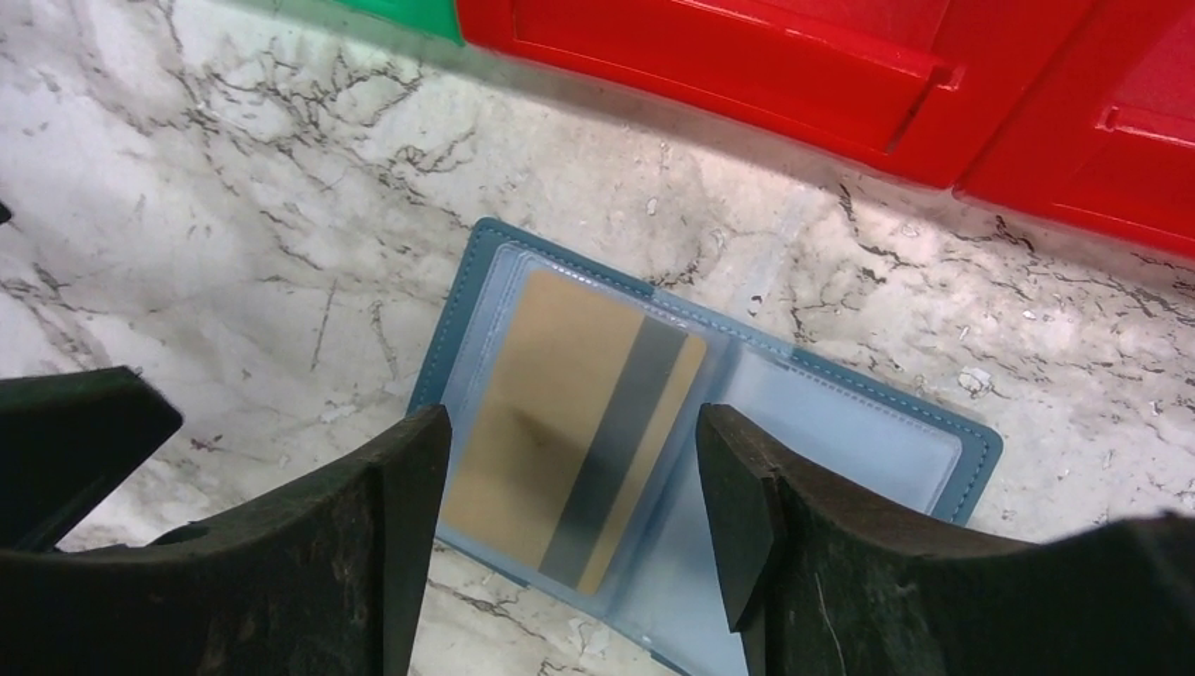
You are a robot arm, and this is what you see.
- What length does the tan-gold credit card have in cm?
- approximately 8.5 centimeters
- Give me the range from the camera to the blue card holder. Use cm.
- approximately 16.4 centimeters
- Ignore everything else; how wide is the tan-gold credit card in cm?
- approximately 5.4 centimeters
